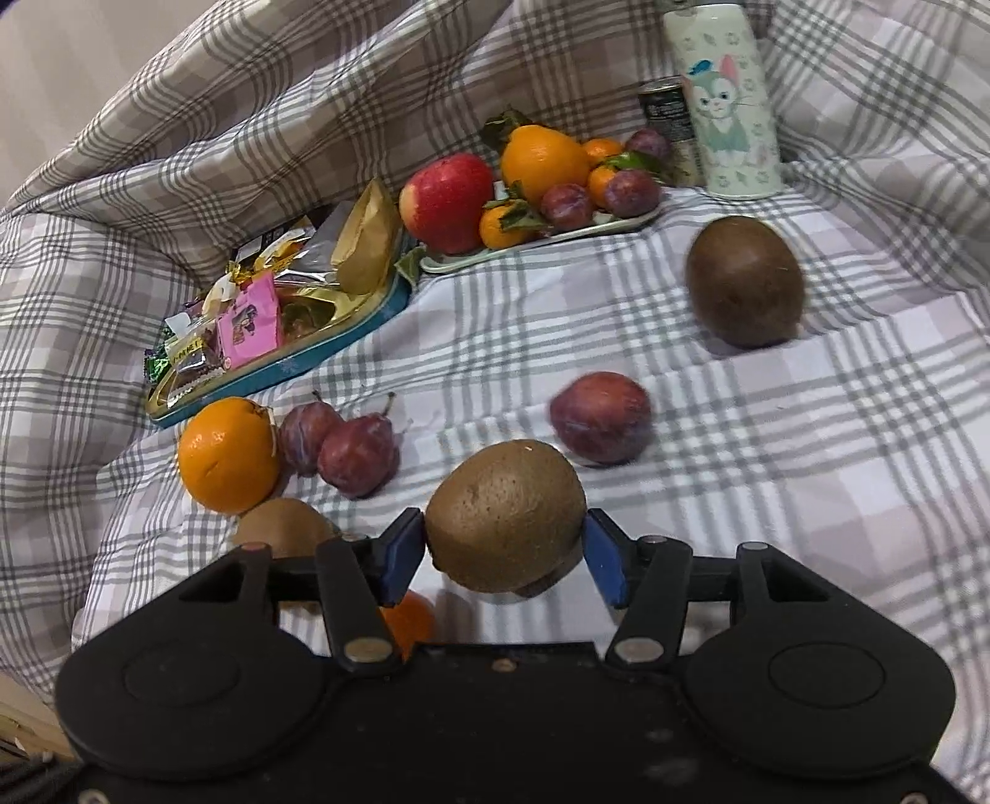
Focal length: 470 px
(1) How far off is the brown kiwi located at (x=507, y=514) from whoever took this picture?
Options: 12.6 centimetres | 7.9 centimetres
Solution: 12.6 centimetres
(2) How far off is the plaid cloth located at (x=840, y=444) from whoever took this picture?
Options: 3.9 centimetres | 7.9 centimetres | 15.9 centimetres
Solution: 15.9 centimetres
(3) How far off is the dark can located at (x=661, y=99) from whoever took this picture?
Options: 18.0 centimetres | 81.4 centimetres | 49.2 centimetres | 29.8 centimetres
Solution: 29.8 centimetres
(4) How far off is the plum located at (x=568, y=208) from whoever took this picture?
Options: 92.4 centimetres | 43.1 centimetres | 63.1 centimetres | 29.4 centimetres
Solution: 29.4 centimetres
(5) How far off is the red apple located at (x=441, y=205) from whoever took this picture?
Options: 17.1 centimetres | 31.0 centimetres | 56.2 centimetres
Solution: 31.0 centimetres
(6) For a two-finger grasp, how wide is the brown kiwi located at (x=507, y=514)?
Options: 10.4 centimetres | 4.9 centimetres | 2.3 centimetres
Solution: 4.9 centimetres
